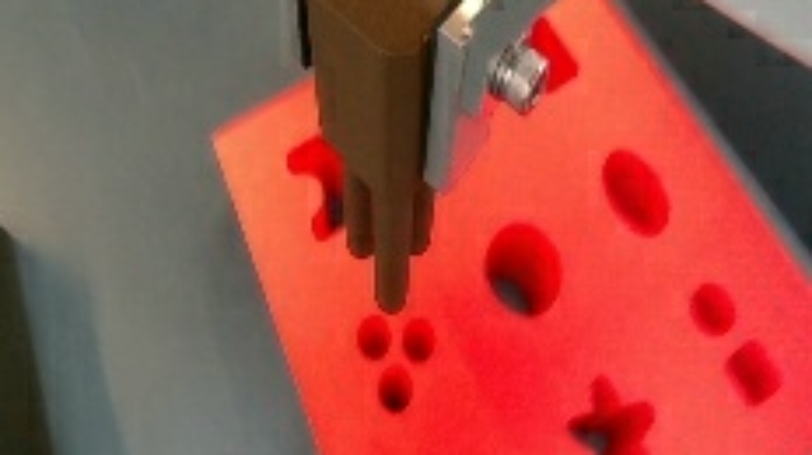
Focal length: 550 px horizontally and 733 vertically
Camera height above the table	0.290 m
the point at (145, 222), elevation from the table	0.000 m
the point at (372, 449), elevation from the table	0.049 m
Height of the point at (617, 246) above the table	0.049 m
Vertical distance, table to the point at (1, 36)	0.000 m
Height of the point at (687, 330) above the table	0.049 m
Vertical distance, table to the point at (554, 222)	0.049 m
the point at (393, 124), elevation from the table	0.186 m
